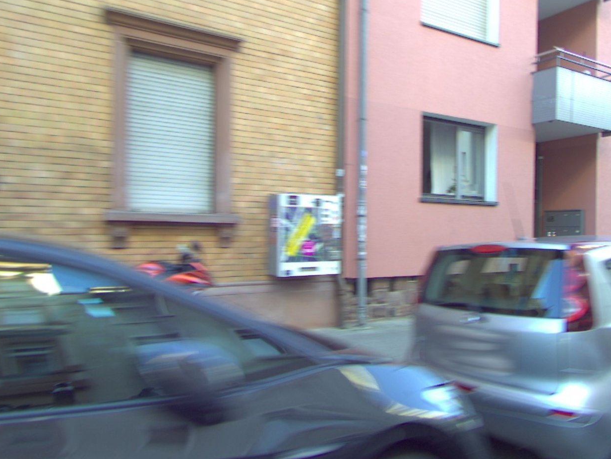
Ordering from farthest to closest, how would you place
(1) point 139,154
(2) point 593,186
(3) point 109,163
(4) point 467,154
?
(2) point 593,186 → (4) point 467,154 → (1) point 139,154 → (3) point 109,163

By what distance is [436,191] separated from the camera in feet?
28.5

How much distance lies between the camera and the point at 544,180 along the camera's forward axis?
37.7 ft

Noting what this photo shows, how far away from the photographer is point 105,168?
529 cm

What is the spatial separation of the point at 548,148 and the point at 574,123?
1.44 metres

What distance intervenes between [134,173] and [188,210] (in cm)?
78

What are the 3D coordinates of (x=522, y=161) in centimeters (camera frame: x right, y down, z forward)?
(403, -121, 930)

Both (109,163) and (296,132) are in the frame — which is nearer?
(109,163)

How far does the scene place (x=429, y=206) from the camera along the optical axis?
7.97 meters

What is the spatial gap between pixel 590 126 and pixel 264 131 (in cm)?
759

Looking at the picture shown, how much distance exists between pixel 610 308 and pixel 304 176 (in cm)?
440

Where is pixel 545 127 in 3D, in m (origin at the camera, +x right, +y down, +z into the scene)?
(4.98, -2.04, 10.38)

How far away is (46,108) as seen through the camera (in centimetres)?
497

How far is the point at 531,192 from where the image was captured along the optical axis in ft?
38.1

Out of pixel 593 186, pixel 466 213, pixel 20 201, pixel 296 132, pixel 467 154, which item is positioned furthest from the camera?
pixel 593 186

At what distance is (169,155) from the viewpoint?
5.87m

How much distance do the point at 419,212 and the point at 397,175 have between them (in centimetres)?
70

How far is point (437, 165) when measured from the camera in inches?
358

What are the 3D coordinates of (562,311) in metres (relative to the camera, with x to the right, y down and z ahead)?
(1.47, 0.45, 2.87)

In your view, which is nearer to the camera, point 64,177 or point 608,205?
point 64,177

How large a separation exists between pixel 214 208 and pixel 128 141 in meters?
1.27

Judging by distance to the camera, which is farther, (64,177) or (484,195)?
(484,195)

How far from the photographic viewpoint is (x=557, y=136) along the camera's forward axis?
11.2 metres
